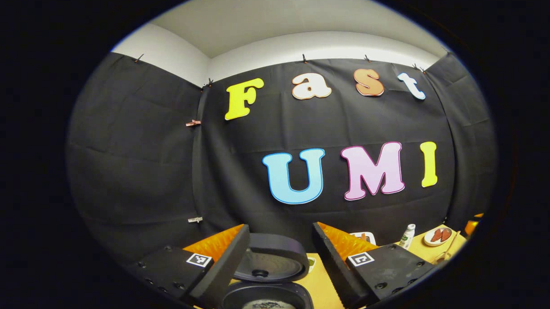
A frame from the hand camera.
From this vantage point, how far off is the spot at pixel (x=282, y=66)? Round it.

89 cm

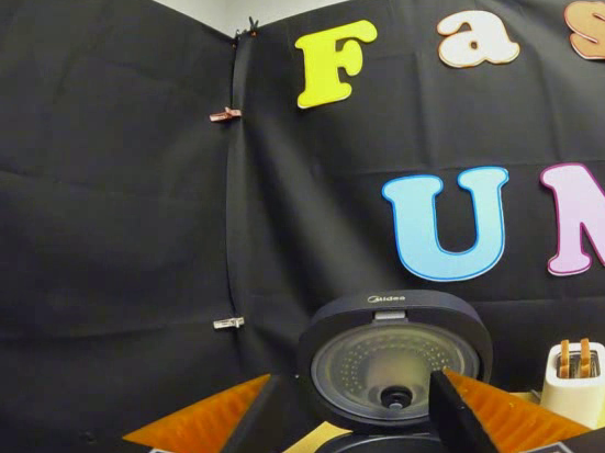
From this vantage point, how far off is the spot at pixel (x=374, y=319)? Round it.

36 cm

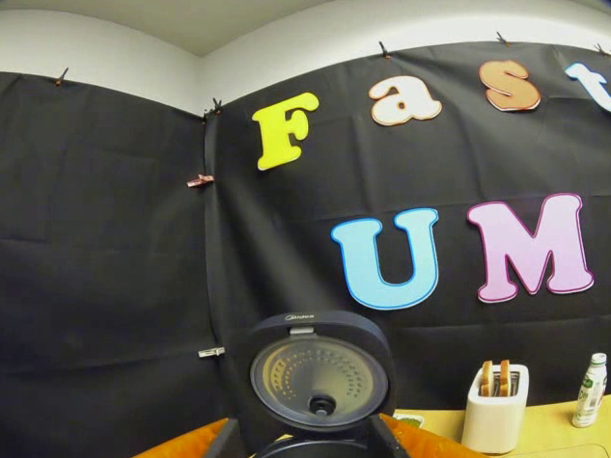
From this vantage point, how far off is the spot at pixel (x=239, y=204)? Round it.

120 cm

